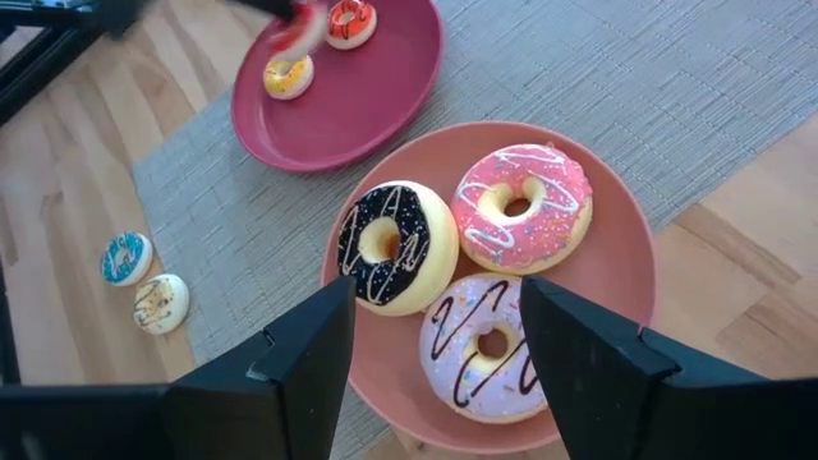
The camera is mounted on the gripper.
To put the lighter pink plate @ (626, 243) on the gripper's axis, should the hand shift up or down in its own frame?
down
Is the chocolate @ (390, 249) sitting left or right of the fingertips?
left
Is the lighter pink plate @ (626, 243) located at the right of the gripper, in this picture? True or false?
true
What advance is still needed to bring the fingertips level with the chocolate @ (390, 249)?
13.8 cm
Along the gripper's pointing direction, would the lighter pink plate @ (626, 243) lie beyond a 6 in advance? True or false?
false
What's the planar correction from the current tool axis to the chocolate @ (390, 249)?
2.2 cm left; 4.5 cm down
